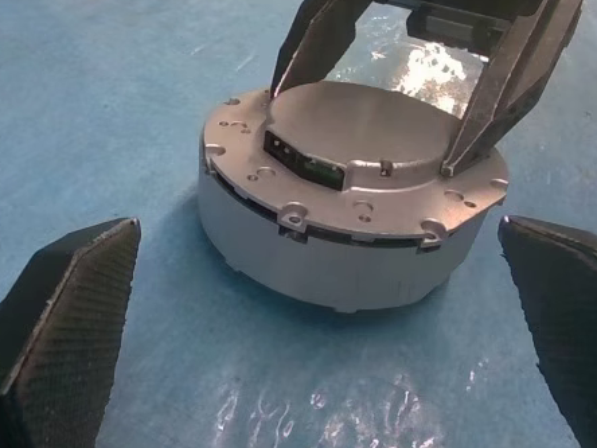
camera distance: the surface at 62,206 less than the surface at 242,214?
a: Yes
b: No
-> b: No
Give me the range from the camera to the surface at 221,339.
a: 12.1 inches
b: 5.8 inches
-> b: 5.8 inches
I need to know which is nearer the camera, the surface at 303,233 or the surface at 585,49.
a: the surface at 585,49
b: the surface at 303,233
-> b: the surface at 303,233
For this image, is the surface at 241,421 less than 2.1 inches away from the camera?
a: Yes
b: No
-> b: No
What is the depth value of the surface at 280,155?
a: 22.6 inches
b: 11.7 inches
c: 3.1 inches
d: 6.0 inches
-> d: 6.0 inches
From the surface at 62,206, how far is the surface at 280,155?
a: 1.5 inches
b: 3.1 inches
-> b: 3.1 inches
